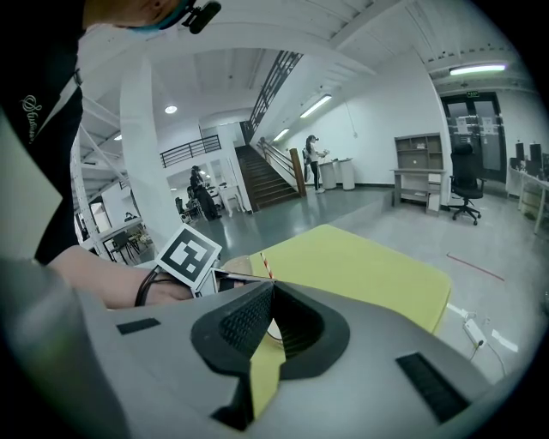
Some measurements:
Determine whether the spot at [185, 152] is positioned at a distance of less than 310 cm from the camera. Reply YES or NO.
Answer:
NO
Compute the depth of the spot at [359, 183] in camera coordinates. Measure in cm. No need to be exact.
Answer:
about 294 cm
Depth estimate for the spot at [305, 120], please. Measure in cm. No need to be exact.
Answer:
about 375 cm
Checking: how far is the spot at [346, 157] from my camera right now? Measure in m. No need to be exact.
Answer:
about 3.02 m
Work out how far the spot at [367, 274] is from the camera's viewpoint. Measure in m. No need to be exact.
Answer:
about 0.34 m
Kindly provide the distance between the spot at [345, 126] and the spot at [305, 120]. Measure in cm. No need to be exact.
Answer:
about 167 cm
